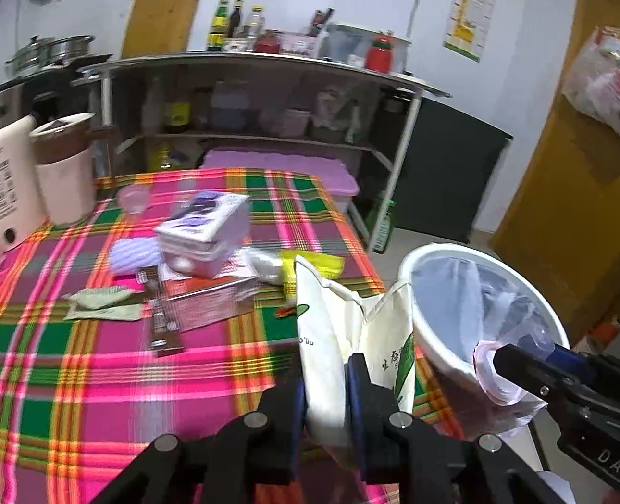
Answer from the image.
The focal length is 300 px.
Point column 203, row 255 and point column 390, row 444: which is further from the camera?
point column 203, row 255
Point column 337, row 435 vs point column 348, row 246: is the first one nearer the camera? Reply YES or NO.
YES
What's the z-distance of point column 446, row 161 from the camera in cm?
126.6
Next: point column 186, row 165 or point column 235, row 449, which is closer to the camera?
point column 235, row 449
